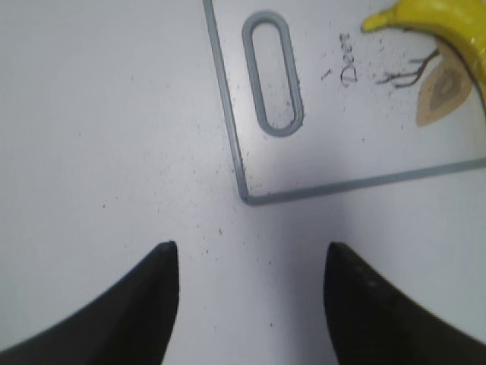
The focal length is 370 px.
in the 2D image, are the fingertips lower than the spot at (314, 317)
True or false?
false

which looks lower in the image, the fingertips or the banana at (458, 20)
the fingertips

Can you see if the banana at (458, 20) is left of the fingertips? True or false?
false

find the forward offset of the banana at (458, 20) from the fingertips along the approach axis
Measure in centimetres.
20.6

